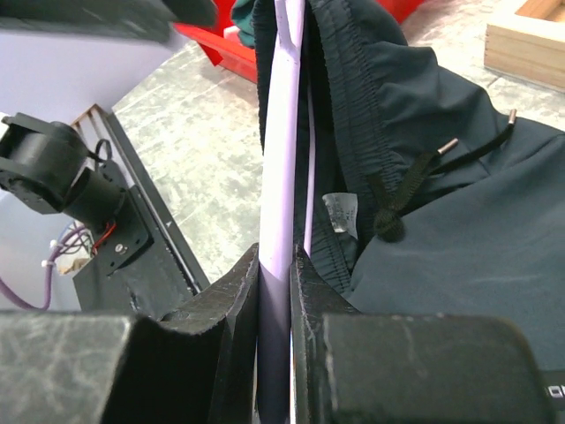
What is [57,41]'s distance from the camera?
55.8 cm

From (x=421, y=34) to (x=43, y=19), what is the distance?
394mm

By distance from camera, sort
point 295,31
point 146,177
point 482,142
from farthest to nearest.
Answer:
point 146,177, point 482,142, point 295,31

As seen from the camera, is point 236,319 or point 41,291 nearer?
point 236,319

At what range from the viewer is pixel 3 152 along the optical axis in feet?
1.10

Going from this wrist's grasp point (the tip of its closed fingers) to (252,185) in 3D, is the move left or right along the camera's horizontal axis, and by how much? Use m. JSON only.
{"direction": "left", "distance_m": 0.037}

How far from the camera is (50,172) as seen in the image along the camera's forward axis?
351 millimetres

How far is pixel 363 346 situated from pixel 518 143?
28.4 cm

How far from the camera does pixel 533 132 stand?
0.26m

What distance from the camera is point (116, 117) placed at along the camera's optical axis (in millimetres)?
607

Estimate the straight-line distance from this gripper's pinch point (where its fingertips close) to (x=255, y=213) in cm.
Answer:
22.7

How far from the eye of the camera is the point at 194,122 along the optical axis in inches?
19.76

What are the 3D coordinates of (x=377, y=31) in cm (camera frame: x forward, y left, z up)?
(22.8, -5.8, 11.9)

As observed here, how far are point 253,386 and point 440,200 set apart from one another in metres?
0.19

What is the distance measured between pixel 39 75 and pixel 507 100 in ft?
2.25

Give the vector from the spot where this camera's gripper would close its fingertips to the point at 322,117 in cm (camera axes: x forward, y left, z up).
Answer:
(8.5, -2.8, 8.2)

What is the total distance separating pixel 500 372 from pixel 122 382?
35 mm

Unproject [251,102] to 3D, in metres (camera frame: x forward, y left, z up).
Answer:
(0.471, 0.052, 0.146)

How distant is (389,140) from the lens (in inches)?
9.62

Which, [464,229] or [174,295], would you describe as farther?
[174,295]

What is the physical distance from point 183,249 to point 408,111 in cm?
27.6

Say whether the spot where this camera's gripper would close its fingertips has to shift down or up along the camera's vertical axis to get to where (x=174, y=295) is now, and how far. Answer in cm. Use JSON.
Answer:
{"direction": "down", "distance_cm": 7.0}

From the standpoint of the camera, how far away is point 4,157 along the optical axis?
13.17 inches

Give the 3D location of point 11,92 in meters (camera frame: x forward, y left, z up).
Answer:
(0.569, 0.463, 0.196)

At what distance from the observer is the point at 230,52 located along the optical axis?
16.17 inches

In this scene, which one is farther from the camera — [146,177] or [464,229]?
[146,177]

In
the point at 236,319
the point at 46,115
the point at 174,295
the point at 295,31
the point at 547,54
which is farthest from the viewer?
the point at 46,115
